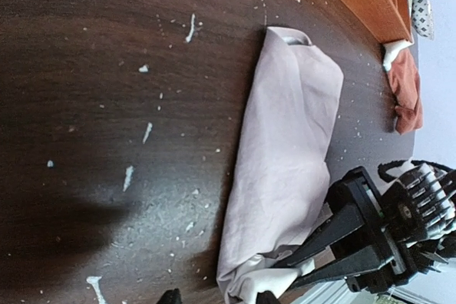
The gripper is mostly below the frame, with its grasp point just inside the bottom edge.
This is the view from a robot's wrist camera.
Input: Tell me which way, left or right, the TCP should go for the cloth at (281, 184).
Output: right
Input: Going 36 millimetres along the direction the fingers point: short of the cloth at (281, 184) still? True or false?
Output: true
